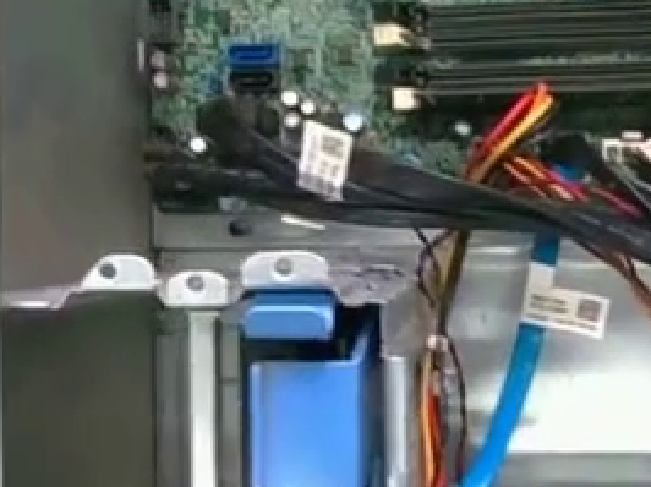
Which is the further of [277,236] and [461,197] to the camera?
[277,236]

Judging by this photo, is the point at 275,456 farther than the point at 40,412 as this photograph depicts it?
No

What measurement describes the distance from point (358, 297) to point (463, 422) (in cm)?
13.8

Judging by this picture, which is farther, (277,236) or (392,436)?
(277,236)

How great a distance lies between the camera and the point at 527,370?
283 millimetres

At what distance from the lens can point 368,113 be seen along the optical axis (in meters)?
0.326

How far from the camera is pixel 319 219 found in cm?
27.0

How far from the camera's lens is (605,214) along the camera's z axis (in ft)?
0.861

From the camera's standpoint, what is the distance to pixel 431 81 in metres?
0.314

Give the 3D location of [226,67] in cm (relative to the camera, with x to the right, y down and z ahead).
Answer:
(-3.4, -6.1, 33.5)

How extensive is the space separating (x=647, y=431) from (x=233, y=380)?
0.187 meters

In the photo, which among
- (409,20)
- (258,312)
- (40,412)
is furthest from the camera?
(409,20)

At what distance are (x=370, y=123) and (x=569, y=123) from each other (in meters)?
0.065

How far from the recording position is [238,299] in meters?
0.196

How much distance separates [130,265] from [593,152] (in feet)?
0.461

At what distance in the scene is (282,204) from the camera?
0.272m

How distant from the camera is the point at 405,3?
0.310 metres

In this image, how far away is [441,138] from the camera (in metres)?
0.321

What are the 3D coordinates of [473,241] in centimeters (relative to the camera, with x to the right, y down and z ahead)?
(5.1, -0.1, 33.6)

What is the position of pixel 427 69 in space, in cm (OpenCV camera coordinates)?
(3.3, -5.7, 31.5)

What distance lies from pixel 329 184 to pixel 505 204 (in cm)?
4.7

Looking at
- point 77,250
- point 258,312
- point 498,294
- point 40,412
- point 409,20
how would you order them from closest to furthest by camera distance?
1. point 258,312
2. point 40,412
3. point 77,250
4. point 409,20
5. point 498,294
